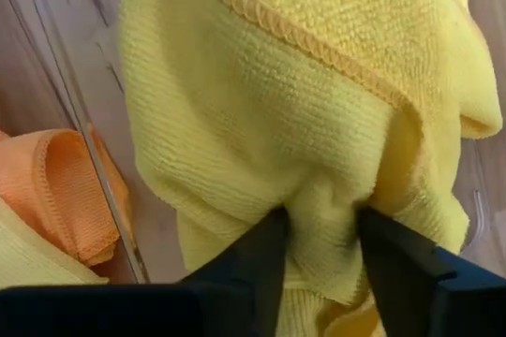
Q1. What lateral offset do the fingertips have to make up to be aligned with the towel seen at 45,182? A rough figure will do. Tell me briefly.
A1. About 14cm left.

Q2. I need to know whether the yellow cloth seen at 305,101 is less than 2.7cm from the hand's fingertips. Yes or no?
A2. no

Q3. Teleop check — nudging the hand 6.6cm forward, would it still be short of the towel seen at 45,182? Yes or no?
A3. no

